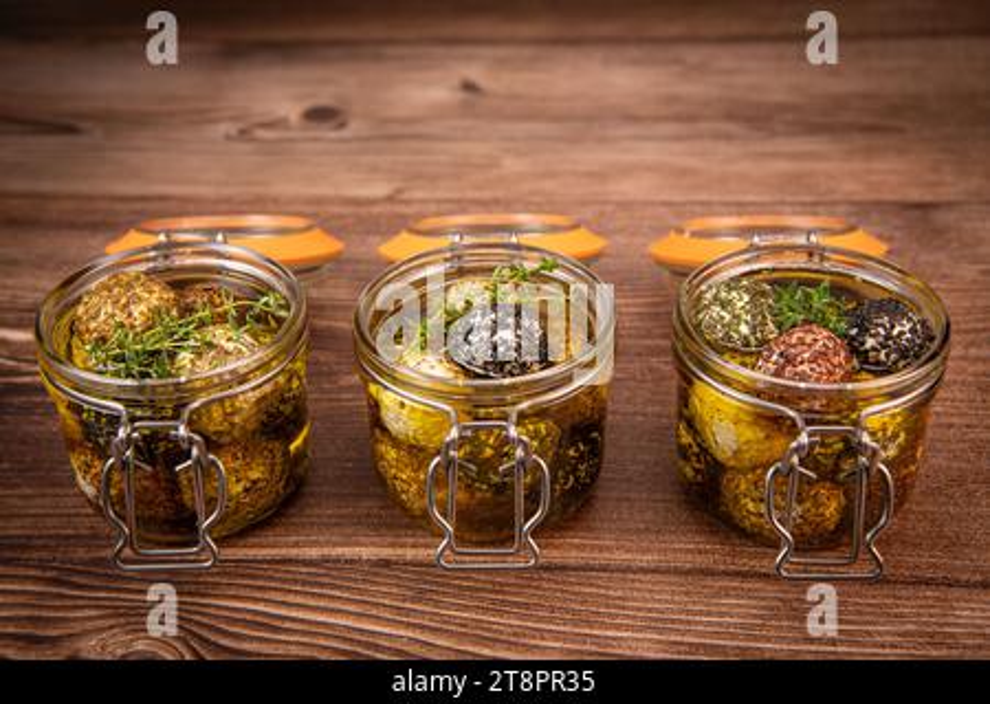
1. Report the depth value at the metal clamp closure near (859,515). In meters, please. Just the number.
0.670
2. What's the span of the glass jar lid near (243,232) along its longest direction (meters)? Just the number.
0.096
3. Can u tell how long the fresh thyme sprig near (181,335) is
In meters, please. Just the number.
0.072
